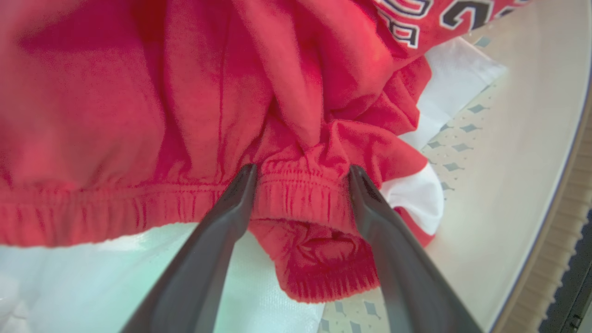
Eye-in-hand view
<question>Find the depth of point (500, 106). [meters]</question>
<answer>It's about 0.121 meters away.</answer>
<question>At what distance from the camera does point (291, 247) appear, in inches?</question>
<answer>It's 4.3 inches away.</answer>
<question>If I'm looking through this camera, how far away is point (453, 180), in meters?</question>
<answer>Somewhere near 0.126 meters.</answer>
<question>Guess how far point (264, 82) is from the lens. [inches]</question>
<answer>3.9 inches from the camera.</answer>
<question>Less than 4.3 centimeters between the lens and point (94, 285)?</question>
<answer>No</answer>
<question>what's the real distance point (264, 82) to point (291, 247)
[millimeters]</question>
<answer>Around 78 millimeters.</answer>
